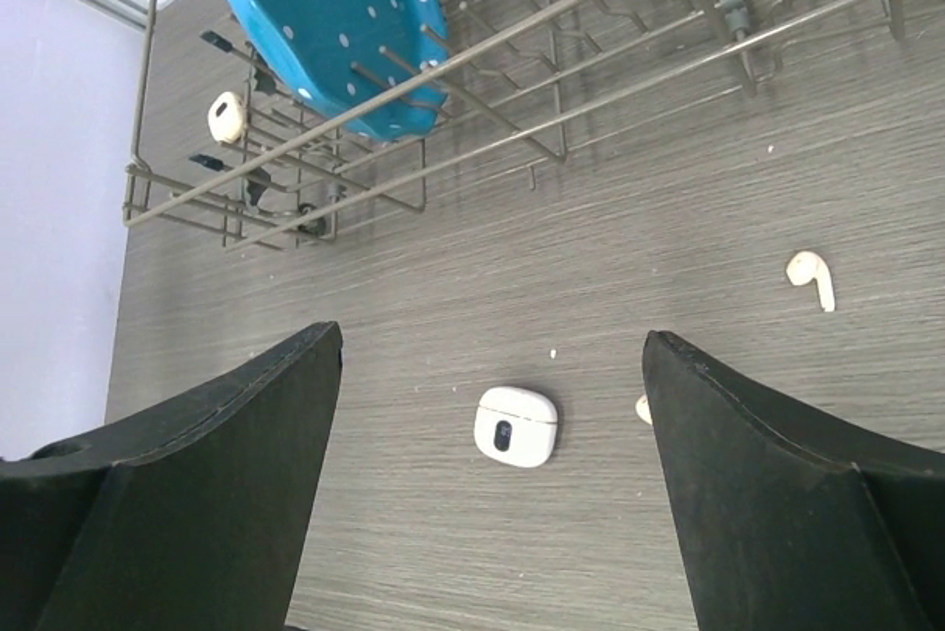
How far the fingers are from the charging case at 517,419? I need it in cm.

22.4

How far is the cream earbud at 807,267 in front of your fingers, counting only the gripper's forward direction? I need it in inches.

4.5

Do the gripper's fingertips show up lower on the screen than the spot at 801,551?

no

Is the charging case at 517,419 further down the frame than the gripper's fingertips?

yes

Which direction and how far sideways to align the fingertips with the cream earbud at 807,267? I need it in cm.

right by 15.5

